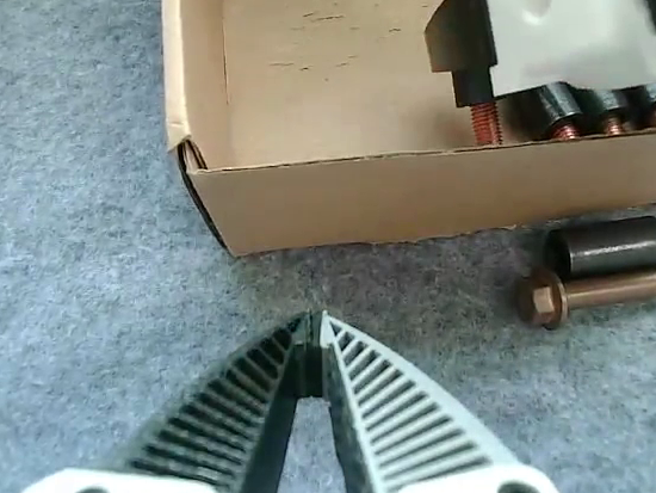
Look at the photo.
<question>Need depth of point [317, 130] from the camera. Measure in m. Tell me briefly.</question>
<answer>The distance between the lens and point [317, 130] is 0.204 metres.</answer>
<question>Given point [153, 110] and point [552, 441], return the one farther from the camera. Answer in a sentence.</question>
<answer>Of point [153, 110] and point [552, 441], the one farther from the camera is point [153, 110].</answer>
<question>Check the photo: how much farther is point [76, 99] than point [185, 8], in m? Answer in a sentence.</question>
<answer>The difference in camera distance, point [76, 99] minus point [185, 8], is 0.064 metres.</answer>
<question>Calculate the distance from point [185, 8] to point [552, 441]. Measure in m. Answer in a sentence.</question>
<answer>Measured point to point, point [185, 8] and point [552, 441] are 0.163 metres apart.</answer>
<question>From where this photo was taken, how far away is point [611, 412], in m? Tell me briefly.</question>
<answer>The image puts point [611, 412] at a depth of 0.159 metres.</answer>
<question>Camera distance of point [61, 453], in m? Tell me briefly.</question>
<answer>Point [61, 453] appears at a camera distance of 0.161 metres.</answer>
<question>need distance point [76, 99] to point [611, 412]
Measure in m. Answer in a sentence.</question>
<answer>Point [611, 412] lies at a distance from point [76, 99] of about 0.221 metres.</answer>
